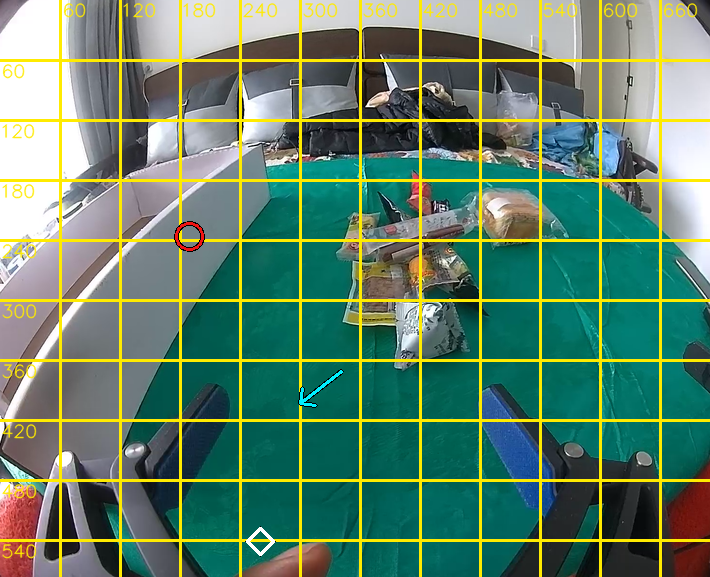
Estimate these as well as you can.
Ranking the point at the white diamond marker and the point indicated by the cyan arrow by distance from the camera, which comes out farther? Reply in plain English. Given the point at the white diamond marker and the point indicated by the cyan arrow, the farther one from the lens is the point indicated by the cyan arrow.
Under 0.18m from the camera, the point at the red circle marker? no
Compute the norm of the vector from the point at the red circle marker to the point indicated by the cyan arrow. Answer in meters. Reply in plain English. The vector from the point at the red circle marker to the point indicated by the cyan arrow has a length of 0.197m.
